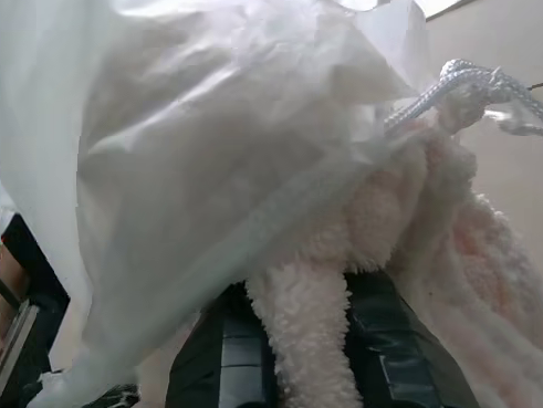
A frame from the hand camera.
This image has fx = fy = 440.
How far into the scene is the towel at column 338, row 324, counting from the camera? 6.2cm.
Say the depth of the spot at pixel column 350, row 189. 7.0cm.
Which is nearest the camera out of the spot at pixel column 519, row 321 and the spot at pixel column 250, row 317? The spot at pixel column 250, row 317.
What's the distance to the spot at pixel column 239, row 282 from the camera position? 6.8cm.
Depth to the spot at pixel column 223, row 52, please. 8.0cm.
